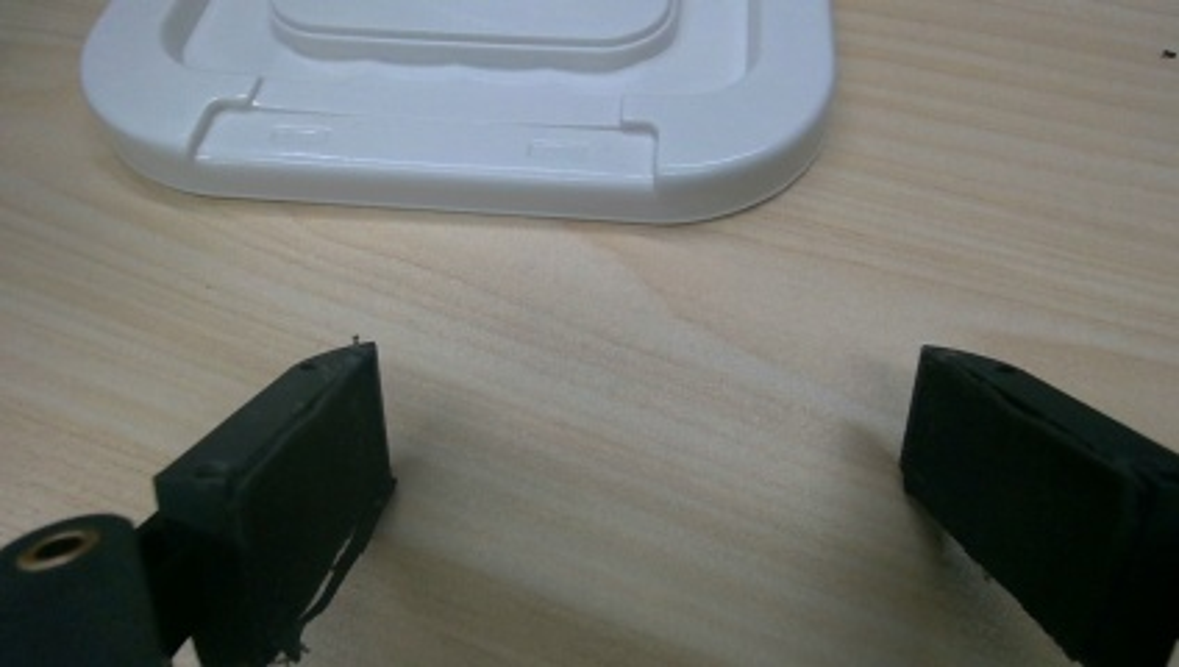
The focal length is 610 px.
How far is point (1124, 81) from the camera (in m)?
0.144
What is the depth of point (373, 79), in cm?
13.6
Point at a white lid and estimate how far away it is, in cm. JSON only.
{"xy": [460, 126], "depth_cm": 12.3}
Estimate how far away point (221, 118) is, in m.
0.125
